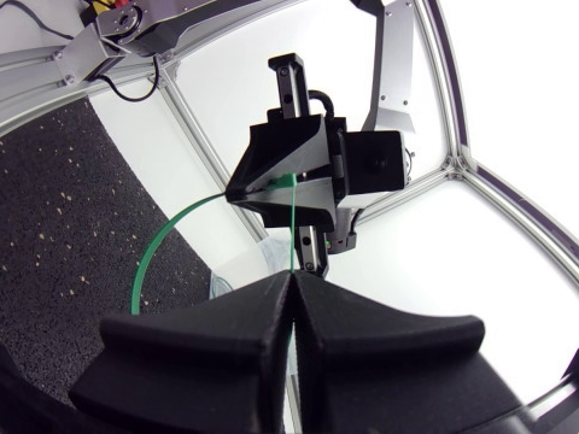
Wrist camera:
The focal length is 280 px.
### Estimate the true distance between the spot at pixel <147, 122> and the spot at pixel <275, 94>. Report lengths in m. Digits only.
0.355

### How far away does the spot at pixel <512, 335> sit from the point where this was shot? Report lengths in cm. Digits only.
42.7

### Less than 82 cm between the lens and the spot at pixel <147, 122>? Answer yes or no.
yes

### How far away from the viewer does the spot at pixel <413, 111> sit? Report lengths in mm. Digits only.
755

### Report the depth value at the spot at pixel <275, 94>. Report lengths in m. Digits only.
0.688

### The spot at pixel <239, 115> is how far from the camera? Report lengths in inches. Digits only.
27.8

